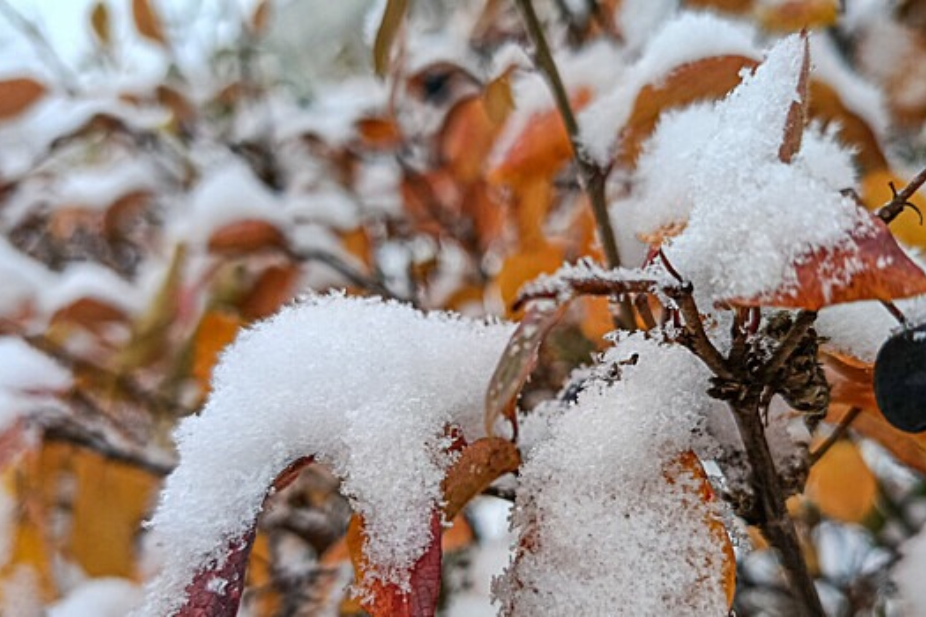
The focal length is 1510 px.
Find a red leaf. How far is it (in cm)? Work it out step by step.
Location: (851, 274)
Opposite edges: (731, 302), (911, 260)
Size in the image = sqrt((911 - 731)^2 + (302 - 260)^2) = 185 px
Actual size ≈ 1.2 cm
Depth = focal length * actual size / size in the image = 1510 * 1.2 / 185 = 9.8 cm
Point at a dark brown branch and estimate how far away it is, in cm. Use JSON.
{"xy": [919, 182], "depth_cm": 10.7}
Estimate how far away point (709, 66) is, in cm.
14.7
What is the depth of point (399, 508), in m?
0.11
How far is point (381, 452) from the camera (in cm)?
11.4
